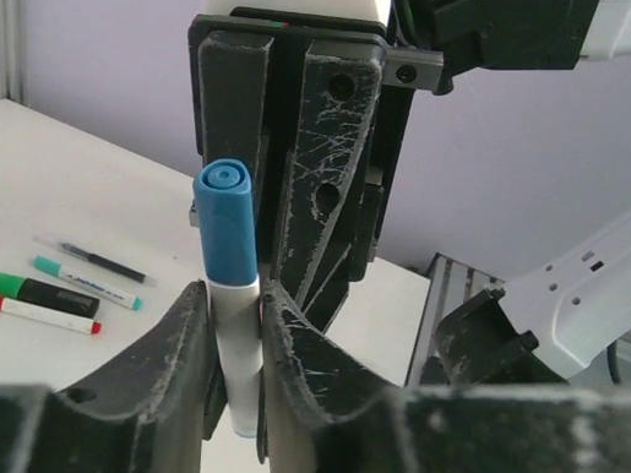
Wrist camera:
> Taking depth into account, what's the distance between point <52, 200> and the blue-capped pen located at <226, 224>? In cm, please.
57.2 cm.
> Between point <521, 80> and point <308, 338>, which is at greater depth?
Point <521, 80>.
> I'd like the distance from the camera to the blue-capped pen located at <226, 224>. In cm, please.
11.3 cm.
